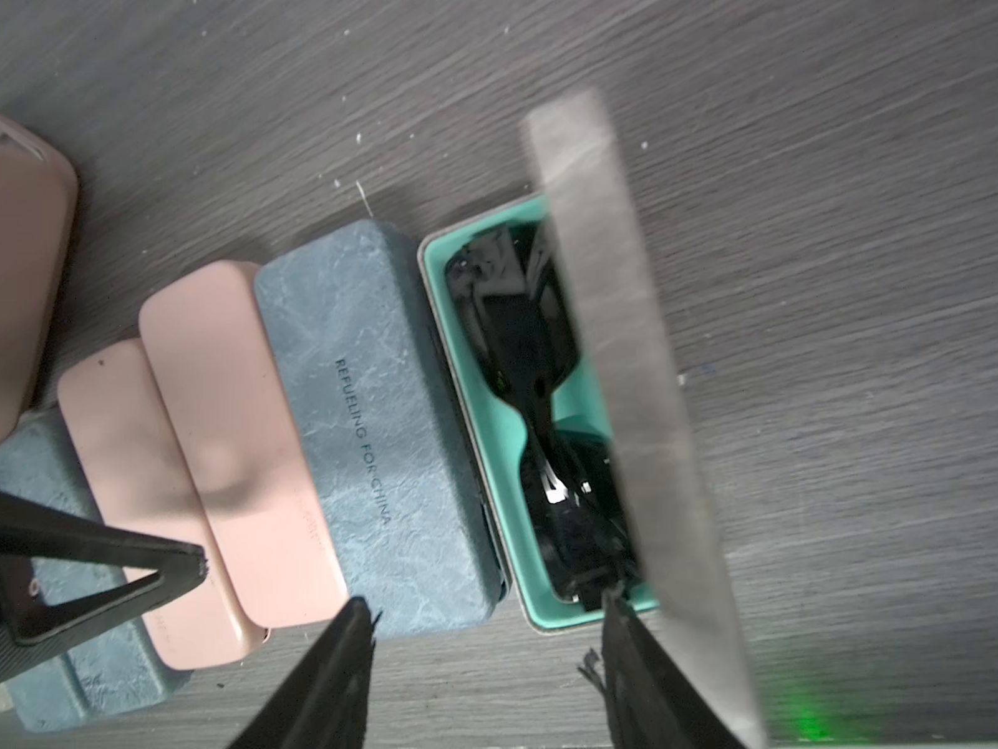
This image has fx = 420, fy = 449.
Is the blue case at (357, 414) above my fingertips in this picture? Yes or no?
yes

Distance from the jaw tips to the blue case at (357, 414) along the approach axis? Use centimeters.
8.2 cm

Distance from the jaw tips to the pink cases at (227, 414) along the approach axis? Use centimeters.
10.2 cm

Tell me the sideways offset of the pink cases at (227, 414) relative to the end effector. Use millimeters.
125 mm left

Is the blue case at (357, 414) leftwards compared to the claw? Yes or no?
yes

